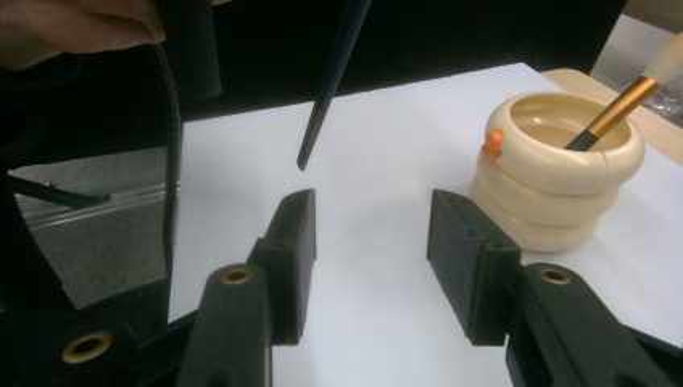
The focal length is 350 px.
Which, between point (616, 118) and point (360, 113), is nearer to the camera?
point (616, 118)

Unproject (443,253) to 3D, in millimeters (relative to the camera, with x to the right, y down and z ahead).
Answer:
(27, 16, 92)

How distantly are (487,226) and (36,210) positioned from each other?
1.670 meters

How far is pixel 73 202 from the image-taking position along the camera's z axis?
124.7 centimetres

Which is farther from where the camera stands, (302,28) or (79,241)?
(79,241)

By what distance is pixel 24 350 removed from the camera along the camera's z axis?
27.7 centimetres

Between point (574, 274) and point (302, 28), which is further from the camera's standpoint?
point (302, 28)

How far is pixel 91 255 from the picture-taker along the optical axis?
3.723 ft

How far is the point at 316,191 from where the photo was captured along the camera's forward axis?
1.158ft

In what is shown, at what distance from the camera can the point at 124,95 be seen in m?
1.181

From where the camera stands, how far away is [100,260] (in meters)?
1.120

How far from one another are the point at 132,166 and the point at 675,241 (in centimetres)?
162.1

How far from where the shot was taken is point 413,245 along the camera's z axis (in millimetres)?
300

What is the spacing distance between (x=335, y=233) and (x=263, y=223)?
0.069 metres

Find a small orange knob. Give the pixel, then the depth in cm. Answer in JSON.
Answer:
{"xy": [493, 144], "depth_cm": 25.3}

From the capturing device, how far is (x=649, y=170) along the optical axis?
0.351 meters

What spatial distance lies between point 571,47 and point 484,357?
1115 mm

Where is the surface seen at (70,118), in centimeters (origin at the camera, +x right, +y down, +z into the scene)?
(-93.3, -25.9, 119.7)
